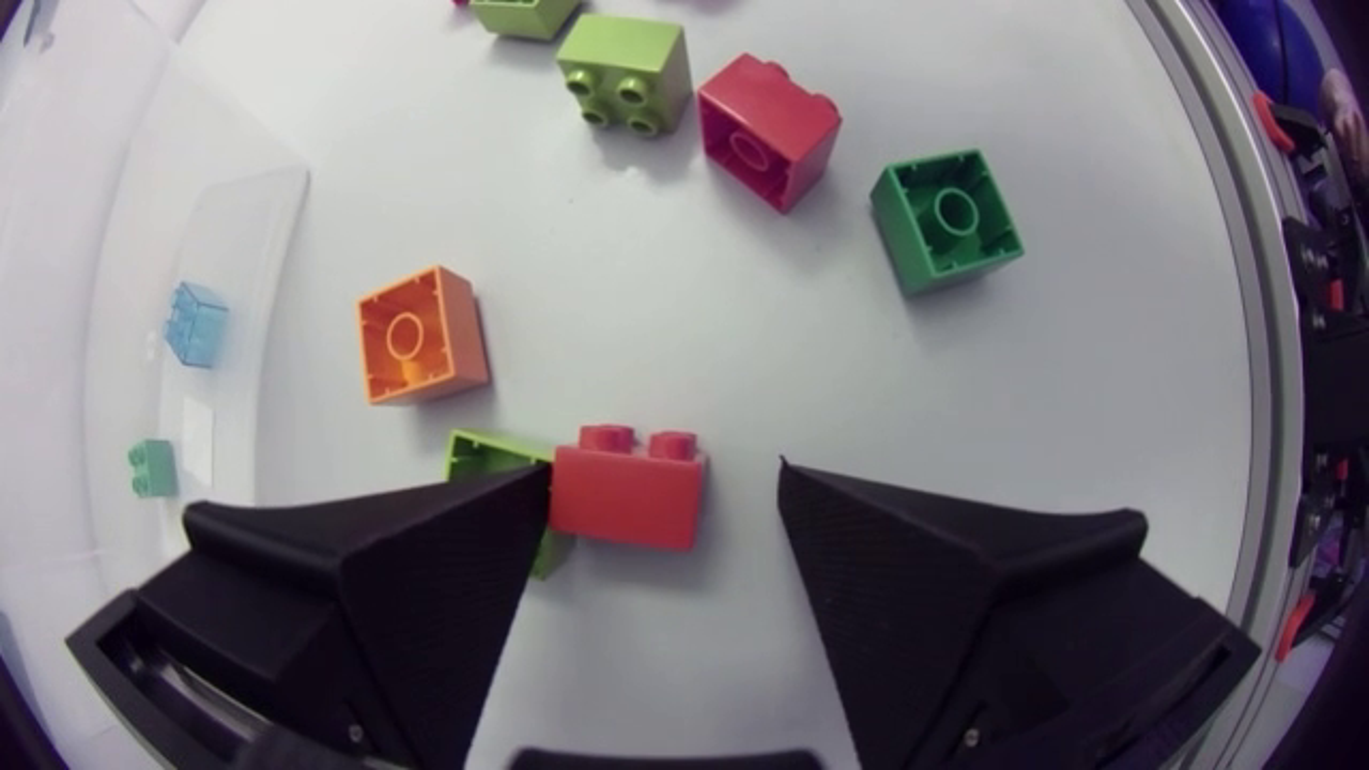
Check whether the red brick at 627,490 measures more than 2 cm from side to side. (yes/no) yes
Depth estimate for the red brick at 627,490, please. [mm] 97 mm
